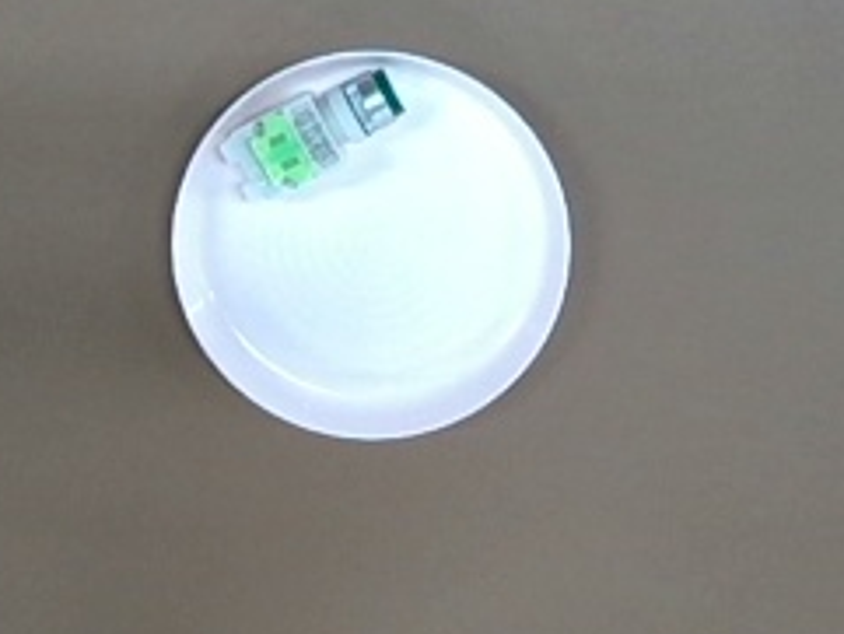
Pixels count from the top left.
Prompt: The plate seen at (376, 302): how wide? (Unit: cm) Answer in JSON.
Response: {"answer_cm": 18.4}

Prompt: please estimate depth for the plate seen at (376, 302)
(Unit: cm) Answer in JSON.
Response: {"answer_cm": 65.0}

